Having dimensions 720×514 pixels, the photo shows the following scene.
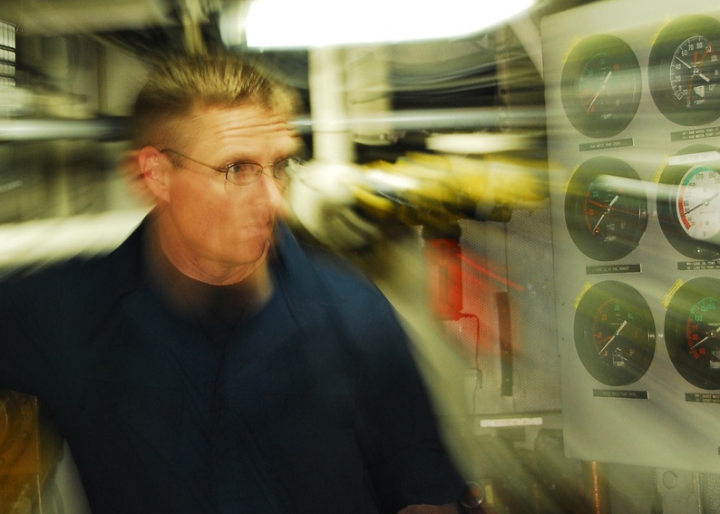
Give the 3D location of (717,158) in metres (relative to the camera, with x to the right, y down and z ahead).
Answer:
(1.07, -0.29, 2.21)

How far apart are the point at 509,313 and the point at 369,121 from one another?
0.98 metres

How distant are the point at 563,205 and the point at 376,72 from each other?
104 centimetres

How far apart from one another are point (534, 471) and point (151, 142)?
77.3 inches

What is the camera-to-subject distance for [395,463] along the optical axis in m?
1.75

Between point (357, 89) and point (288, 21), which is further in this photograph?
point (357, 89)

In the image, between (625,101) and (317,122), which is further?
(317,122)

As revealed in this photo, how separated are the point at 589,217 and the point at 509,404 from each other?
3.18 feet

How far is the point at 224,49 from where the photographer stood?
327 centimetres

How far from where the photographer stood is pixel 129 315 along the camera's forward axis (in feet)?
5.93

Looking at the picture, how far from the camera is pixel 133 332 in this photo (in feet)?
5.94

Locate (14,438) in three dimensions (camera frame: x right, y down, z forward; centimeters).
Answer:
(-123, 64, 271)

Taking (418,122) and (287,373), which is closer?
(287,373)

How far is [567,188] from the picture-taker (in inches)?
102

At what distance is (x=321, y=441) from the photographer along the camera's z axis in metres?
1.78

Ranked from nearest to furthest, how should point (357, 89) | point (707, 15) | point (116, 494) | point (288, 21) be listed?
point (116, 494), point (707, 15), point (288, 21), point (357, 89)

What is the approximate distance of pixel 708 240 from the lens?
2236 millimetres

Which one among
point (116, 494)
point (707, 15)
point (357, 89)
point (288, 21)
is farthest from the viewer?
point (357, 89)

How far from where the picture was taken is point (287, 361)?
1.82 meters

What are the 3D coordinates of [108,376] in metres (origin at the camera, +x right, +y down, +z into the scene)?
(-0.59, 0.28, 1.78)

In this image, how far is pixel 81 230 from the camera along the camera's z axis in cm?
354

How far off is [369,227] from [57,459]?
155cm

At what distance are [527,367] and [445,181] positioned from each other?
34.3 inches
